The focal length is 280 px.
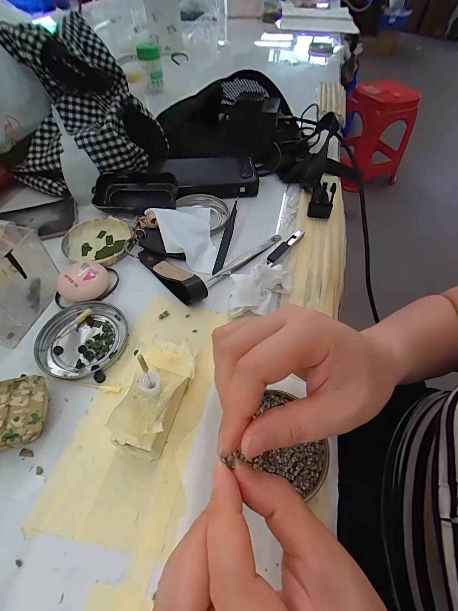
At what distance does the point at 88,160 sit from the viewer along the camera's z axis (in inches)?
14.22

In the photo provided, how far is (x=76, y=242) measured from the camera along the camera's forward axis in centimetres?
34.4

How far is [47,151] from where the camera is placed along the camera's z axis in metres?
0.381

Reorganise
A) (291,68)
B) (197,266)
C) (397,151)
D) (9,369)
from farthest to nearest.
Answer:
(397,151) → (291,68) → (197,266) → (9,369)

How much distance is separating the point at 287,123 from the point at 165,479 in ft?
1.784

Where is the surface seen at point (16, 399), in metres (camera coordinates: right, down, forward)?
(-0.160, 0.070, 0.212)

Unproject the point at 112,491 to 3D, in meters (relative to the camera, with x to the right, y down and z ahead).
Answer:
(-0.081, 0.130, 0.198)

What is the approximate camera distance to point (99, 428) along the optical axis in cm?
22.3

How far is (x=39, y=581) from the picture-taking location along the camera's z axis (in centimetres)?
17.0

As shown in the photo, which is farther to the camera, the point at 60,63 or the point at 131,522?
the point at 60,63

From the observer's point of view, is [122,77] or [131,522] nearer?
[131,522]

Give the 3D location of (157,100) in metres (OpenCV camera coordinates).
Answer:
(-0.169, -0.485, 0.667)

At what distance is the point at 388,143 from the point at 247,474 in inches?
87.54

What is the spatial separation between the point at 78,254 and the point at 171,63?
849 millimetres

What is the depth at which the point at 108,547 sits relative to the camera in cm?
18.0

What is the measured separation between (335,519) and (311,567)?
87 millimetres

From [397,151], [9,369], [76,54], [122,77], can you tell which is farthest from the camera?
[397,151]

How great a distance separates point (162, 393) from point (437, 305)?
0.292m

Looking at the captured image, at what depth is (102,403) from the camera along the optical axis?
0.767 ft

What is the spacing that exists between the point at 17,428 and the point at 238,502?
17.3 cm

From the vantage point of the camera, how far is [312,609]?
0.367 feet

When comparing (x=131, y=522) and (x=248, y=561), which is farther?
(x=131, y=522)

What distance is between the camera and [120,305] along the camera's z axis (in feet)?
0.959
